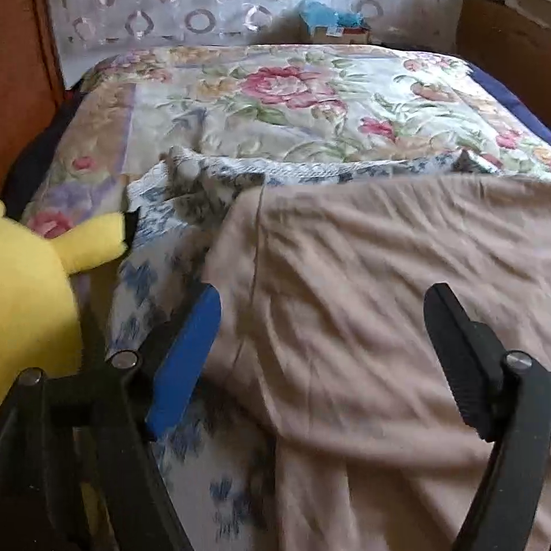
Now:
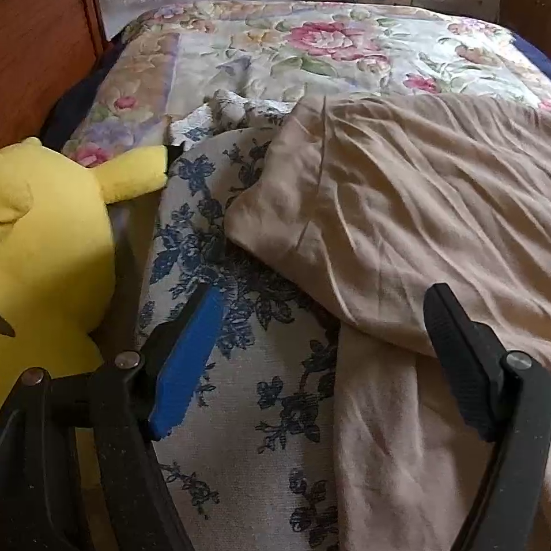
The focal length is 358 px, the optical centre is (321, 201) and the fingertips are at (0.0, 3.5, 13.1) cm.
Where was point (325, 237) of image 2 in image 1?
[259, 356]
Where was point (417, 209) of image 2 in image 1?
[344, 318]
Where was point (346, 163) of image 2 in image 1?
[279, 276]
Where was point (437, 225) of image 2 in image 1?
[364, 332]
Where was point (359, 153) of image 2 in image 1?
[291, 266]
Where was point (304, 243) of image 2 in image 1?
[239, 366]
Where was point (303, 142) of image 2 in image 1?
[237, 253]
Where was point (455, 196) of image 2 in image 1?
[385, 296]
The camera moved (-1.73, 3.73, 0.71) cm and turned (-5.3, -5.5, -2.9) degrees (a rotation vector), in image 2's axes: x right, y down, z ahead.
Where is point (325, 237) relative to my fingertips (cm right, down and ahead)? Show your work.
Same point in image 1: (259, 356)
Lens distortion: too large to triangulate
Depth ≈ 14.4 cm
Right of the camera = (x − centre x) × depth ÷ focal length = (325 − 321) × 14.4 ÷ 358 = 0.2 cm
Down from the camera = (y − centre y) × depth ÷ focal length = (237 − 201) × 14.4 ÷ 358 = 1.4 cm
Offset = (right, down, depth) − fingertips = (0.2, 1.4, 14.4) − (0.0, 3.5, 13.1) = (0.2, -2.1, 1.3) cm
Between the fingers? no
